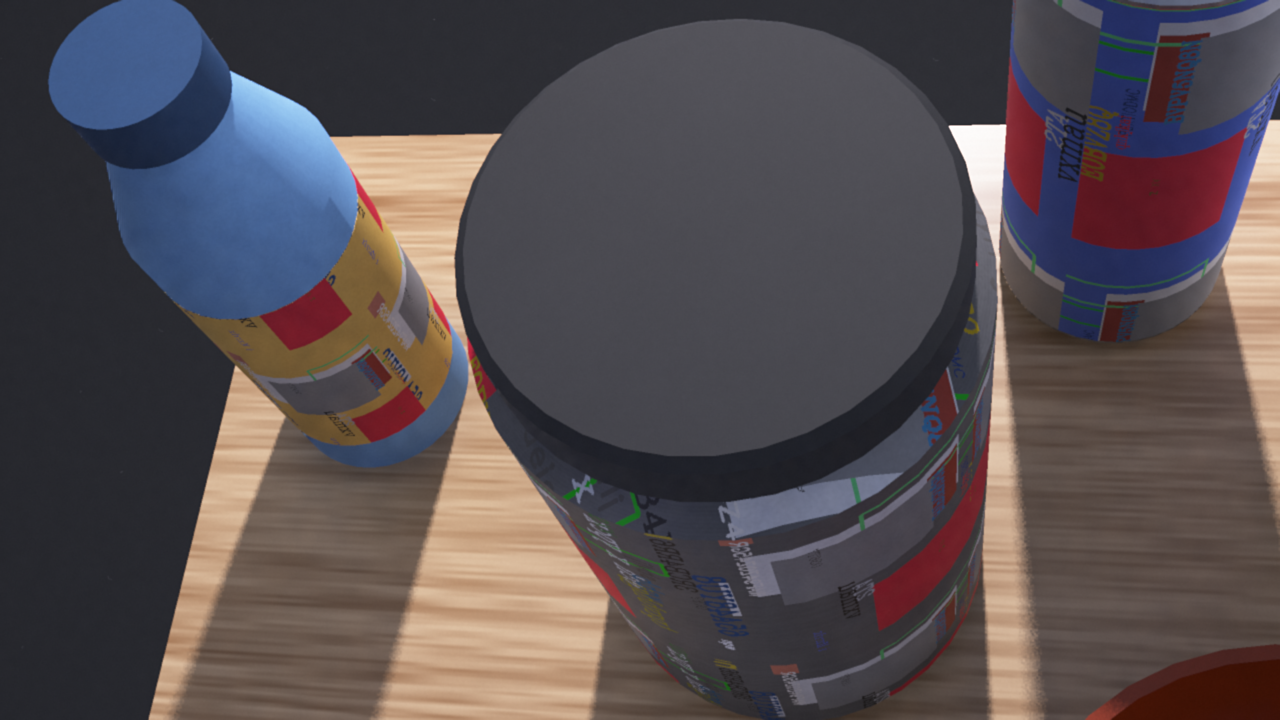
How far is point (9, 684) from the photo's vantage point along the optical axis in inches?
48.42

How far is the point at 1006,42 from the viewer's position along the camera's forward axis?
4.351ft

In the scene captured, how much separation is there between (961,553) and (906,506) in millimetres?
59

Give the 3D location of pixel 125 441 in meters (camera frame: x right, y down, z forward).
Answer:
(-0.455, 0.072, 1.313)

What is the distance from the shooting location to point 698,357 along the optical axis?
21.4 cm

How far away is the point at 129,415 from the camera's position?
1324 millimetres

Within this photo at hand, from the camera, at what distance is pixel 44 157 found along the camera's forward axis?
1.477 metres

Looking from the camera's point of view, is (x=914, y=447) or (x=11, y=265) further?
(x=11, y=265)

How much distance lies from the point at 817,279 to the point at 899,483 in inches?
1.35

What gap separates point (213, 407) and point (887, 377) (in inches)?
46.42

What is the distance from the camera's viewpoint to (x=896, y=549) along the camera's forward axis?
0.816ft

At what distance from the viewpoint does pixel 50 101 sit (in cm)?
150.9

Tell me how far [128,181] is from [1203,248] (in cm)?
22.6

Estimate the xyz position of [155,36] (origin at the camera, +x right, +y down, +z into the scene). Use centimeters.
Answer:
(-8.9, -6.0, 27.4)

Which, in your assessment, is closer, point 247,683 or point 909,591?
point 909,591

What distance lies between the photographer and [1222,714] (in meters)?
0.302

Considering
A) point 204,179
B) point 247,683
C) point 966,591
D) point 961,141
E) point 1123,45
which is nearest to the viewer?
point 1123,45
